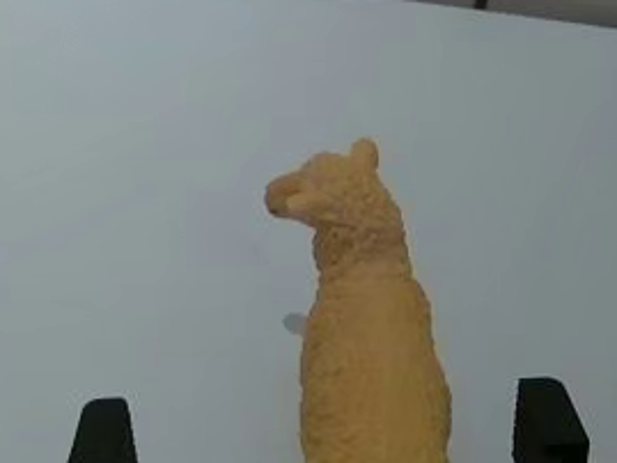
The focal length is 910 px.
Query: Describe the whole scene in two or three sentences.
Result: A tan-yellow animal figurine with a woolly texture, like a llama or alpaca, is on a plain pale grey surface, with its head turned to the left. Two black gripper fingertips show at the bottom of the frame, one on each side of it.
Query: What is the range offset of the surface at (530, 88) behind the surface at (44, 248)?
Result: Relative to the camera, the surface at (530, 88) is deeper than the surface at (44, 248) by 6.6 cm.
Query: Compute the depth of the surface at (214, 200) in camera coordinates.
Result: The range from the camera to the surface at (214, 200) is 26.0 cm.
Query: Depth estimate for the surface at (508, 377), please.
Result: In camera coordinates, the surface at (508, 377) has a depth of 23.1 cm.
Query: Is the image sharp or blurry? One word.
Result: Blurry
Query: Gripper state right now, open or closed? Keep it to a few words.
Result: Open, fingers spread apart
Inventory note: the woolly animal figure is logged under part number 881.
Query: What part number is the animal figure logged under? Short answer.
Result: Part number 881
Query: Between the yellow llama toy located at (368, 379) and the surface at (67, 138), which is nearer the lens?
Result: Between the surface at (67, 138) and the yellow llama toy located at (368, 379), the lens is nearest to the yellow llama toy located at (368, 379).
